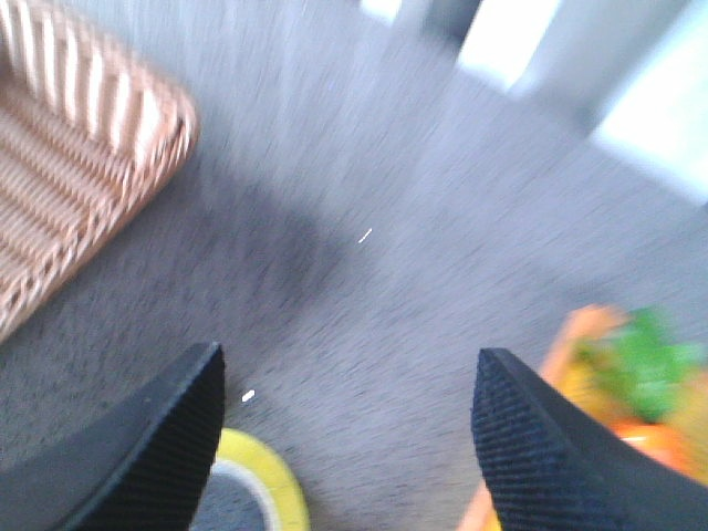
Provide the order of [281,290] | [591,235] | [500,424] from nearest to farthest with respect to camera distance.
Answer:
[500,424], [281,290], [591,235]

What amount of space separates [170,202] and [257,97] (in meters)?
0.11

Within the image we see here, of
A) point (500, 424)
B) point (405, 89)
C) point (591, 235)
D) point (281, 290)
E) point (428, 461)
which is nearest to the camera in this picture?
point (500, 424)

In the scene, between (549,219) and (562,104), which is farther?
(562,104)

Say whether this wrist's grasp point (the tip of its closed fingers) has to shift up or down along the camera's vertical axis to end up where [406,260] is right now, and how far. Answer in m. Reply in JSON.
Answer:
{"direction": "up", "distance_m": 0.026}

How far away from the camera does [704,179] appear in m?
0.43

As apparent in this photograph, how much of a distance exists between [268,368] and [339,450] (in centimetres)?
6.7

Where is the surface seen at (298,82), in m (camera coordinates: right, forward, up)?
(-0.042, 0.441, 0.137)

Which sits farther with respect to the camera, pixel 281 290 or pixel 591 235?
pixel 591 235

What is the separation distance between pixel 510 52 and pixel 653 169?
0.492 ft

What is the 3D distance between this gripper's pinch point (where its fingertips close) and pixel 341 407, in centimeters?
23.2

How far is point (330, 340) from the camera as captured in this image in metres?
0.36

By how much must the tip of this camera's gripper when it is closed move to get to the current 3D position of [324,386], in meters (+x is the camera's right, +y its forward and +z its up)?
(-0.019, 0.228, -0.053)

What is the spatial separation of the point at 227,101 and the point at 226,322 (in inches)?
6.94

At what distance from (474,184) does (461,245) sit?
0.06 meters

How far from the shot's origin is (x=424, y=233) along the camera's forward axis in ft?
1.31

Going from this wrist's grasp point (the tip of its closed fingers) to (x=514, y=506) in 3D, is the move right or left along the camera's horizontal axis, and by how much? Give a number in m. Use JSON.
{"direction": "right", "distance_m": 0.024}

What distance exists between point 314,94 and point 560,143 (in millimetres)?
204

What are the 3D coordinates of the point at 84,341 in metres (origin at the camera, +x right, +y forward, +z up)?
(-0.163, 0.336, -0.054)

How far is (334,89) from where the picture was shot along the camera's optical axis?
17.48 inches

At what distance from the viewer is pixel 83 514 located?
0.06 metres

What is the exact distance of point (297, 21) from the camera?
46.5 cm

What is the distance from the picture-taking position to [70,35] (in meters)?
0.34

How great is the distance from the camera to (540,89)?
0.47 metres

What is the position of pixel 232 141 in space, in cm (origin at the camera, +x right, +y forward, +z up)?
(-8.8, 41.0, 8.4)

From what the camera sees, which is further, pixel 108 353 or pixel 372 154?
pixel 372 154

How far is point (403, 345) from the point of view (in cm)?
36.1
